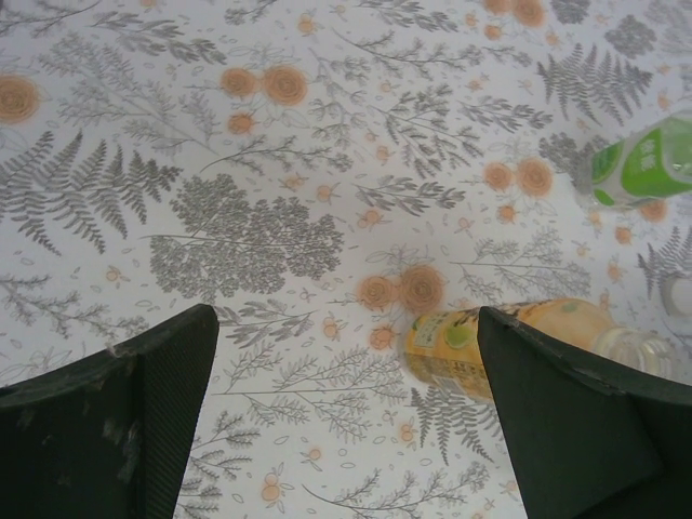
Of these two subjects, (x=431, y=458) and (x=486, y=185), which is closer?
(x=431, y=458)

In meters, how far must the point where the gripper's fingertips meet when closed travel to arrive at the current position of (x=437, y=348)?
0.16

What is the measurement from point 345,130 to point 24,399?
1.162 feet

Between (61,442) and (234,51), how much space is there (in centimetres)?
37.8

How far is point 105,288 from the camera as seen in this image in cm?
32.0

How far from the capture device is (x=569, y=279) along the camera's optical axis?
16.41 inches

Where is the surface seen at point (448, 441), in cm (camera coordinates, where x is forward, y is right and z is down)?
(36.2, 9.1, 15.6)

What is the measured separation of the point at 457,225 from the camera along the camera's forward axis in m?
0.40

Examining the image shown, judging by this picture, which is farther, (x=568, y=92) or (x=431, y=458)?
(x=568, y=92)

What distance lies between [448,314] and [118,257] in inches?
10.03

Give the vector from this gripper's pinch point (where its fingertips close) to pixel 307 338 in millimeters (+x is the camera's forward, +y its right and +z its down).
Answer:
(200, -29, 46)

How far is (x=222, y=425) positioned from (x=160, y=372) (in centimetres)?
24.3

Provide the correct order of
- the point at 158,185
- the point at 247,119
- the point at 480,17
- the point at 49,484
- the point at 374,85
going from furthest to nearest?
the point at 480,17
the point at 374,85
the point at 247,119
the point at 158,185
the point at 49,484

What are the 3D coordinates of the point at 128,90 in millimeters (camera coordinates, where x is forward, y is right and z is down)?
(349, -178, -141)

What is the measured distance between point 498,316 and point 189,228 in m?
0.28

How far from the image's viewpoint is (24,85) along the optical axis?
1.086ft

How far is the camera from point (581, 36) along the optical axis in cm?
47.5

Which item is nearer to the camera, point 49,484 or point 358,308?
point 49,484

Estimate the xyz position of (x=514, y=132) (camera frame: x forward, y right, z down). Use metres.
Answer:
(0.431, 0.176, -0.131)

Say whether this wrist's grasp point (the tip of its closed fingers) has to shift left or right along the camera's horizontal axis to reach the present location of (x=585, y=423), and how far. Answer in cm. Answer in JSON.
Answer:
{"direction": "right", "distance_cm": 4.5}

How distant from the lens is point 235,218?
352 mm

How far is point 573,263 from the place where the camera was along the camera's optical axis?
421mm

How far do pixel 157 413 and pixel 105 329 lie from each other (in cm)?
25.0

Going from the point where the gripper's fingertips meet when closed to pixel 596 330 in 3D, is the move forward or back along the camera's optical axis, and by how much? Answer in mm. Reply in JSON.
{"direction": "forward", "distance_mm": 43}

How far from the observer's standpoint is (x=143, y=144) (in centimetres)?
34.4

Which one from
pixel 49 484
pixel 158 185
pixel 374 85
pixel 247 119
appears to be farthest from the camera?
pixel 374 85

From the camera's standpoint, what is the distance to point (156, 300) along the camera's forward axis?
0.33 metres
